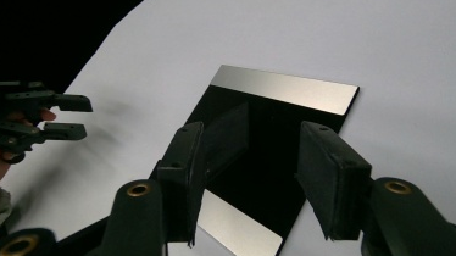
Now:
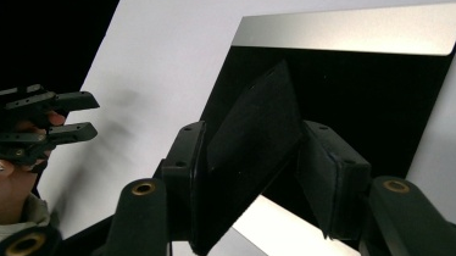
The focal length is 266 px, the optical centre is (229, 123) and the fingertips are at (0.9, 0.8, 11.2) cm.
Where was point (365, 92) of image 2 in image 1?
[295, 131]
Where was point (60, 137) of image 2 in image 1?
[53, 133]
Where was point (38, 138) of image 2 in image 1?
[32, 130]
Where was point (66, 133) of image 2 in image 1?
[59, 130]
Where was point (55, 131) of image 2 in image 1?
[50, 126]
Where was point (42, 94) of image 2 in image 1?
[41, 91]
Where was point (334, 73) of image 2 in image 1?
[278, 116]
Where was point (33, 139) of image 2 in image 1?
[27, 130]
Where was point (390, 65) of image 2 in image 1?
[312, 116]
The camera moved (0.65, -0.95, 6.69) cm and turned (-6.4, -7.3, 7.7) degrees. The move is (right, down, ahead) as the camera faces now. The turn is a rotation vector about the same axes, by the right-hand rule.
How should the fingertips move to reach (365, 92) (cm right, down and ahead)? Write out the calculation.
Same point in image 1: (295, 131)
Lens distortion: small
With the camera's turn undone = (295, 131) rotated by (6.4, 7.3, -7.7) degrees = (331, 89)
Parallax in x = 331 - 365 = -34 px
Pixels from centre = 331 - 229 = 102 px
Depth = (focal length · move right - pixels from centre · move ahead) / parallax = (266 · 0.65 - 102 · 6.69) / (-34) = (172.9 - 682.38) / (-34) = -509.48 / (-34) = 15.0 cm
Right of the camera = (x - centre x) · depth / focal length = (365 - 229) · 15.0 / 266 = 7.7 cm
Down from the camera = (y - centre y) · depth / focal length = (92 - 123) · 15.0 / 266 = -1.7 cm
From the fingertips = (right, down, depth) - fingertips = (7.7, -1.7, 15.0) - (0.9, 0.8, 11.2) = (6.8, -2.5, 3.8) cm
Is that point where the fingertips would close? no
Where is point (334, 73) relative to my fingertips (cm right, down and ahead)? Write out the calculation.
Same point in image 1: (278, 116)
Lens distortion: small
With the camera's turn undone = (278, 116) rotated by (6.4, 7.3, -7.7) degrees = (311, 76)
Parallax in x = 311 - 334 = -23 px
Pixels from centre = 311 - 229 = 82 px
Depth = (focal length · move right - pixels from centre · move ahead) / parallax = (266 · 0.65 - 82 · 6.69) / (-23) = (172.9 - 548.58) / (-23) = -375.68 / (-23) = 16.3 cm
Right of the camera = (x - centre x) · depth / focal length = (334 - 229) · 16.3 / 266 = 6.4 cm
Down from the camera = (y - centre y) · depth / focal length = (73 - 123) · 16.3 / 266 = -3.1 cm
From the fingertips = (right, down, depth) - fingertips = (6.4, -3.1, 16.3) - (0.9, 0.8, 11.2) = (5.5, -3.9, 5.1) cm
Is that point where the fingertips would close? no
